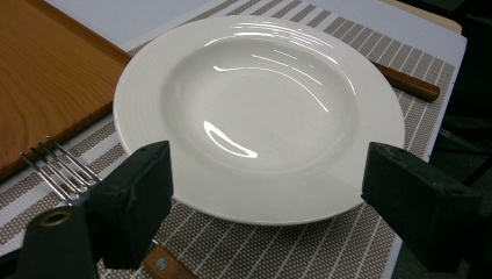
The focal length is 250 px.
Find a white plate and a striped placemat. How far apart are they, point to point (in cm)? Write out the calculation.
White plate: at (268, 104), depth ~ 22.0 cm
Striped placemat: at (337, 247), depth ~ 15.8 cm
Gap across the image ~ 10.5 cm
Depth gap = 22.0 - 15.8 = 6.2 cm
Distance = sqrt(gap across the image**2 + depth gap**2) = sqrt(10.5**2 + 6.2**2) = 12.2 cm
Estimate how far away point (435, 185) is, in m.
0.061
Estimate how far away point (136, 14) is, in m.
0.307
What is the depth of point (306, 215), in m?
0.132
